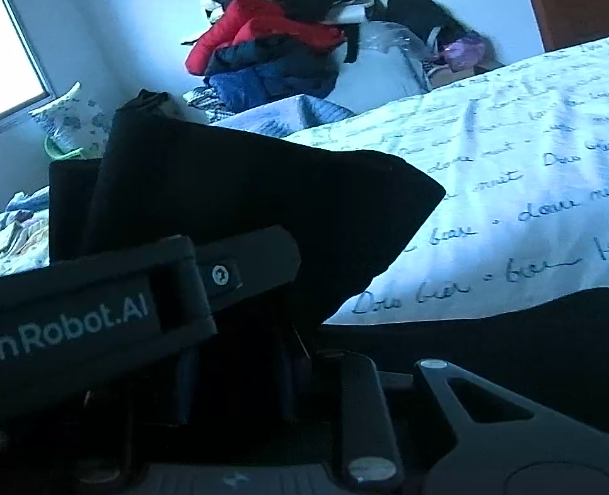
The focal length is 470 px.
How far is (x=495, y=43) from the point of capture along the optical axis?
211.9 cm

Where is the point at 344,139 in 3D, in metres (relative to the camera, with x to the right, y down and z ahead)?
(0.059, -0.153, 0.660)

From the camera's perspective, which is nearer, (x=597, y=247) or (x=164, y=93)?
(x=597, y=247)

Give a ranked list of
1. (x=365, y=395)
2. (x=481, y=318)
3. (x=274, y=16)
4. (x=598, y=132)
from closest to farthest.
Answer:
(x=365, y=395) → (x=481, y=318) → (x=598, y=132) → (x=274, y=16)

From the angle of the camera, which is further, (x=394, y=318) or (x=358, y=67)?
(x=358, y=67)

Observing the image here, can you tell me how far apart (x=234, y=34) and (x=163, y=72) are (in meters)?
1.142

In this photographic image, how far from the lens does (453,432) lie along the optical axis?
67 millimetres

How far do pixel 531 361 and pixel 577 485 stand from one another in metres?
0.169

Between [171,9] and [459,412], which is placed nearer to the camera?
[459,412]

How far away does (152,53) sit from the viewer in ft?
8.928

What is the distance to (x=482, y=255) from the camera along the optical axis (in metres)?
0.301

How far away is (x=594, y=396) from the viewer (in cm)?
17.0

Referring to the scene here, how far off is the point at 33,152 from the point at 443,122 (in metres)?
2.453

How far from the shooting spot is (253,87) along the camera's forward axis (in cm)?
184.8

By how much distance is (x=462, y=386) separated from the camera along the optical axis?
84mm

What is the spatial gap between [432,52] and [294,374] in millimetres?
2142

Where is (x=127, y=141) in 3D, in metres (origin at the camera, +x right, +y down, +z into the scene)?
(-0.038, -0.023, 0.095)

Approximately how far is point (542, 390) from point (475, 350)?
0.047 meters

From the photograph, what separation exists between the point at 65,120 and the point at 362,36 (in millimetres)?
1631

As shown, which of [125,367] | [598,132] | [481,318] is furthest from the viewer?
[598,132]

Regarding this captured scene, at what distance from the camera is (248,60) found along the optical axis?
5.994ft

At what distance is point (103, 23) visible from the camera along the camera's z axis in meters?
2.676

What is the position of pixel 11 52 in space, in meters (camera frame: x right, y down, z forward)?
(-1.735, -1.174, 2.249)
